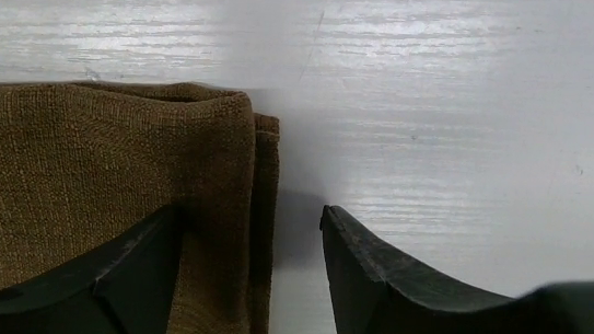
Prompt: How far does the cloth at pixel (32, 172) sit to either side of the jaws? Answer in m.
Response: left: 0.068m

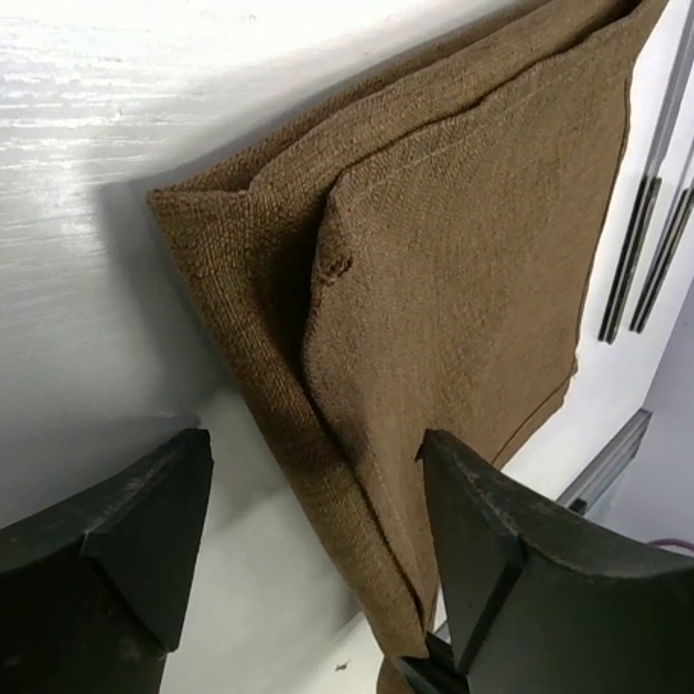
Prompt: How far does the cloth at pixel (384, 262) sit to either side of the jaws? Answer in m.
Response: right: 0.018m

